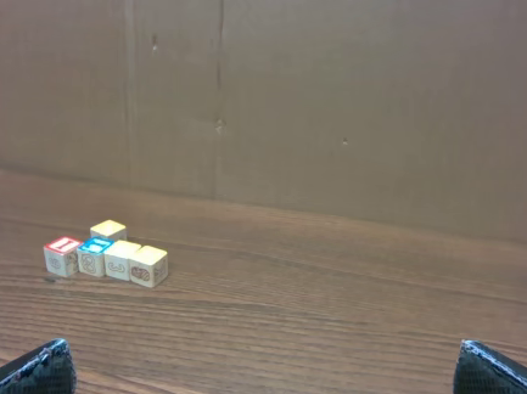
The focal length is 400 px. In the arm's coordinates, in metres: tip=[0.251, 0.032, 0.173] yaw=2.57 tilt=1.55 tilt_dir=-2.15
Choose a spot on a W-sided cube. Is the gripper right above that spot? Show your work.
W-sided cube: at (61, 255)
Going straight down, the gripper lands: below the picture
Gap right in the picture ≈ -0.200 m
Gap up in the picture ≈ 0.285 m
Picture right, in the arm's axes = (cos(yaw), sin(yaw)) = (cos(2.57), sin(2.57)) = (-0.841, 0.541)
Picture up, in the arm's axes = (-sin(yaw), cos(yaw)) = (-0.541, -0.841)
Move = gap right · picture right + gap up · picture up = -0.200 · (-0.841, 0.541) + 0.285 · (-0.541, -0.841) = (0.014, -0.348) m
New position = tip + move = (0.251, 0.032) + (0.014, -0.348) = (0.265, -0.316) m
Distance to move = √(0.014² + (-0.348)²) = 0.348 m
Lined up (within 0.02 m)? 0.348 ≥ 0.02, so no
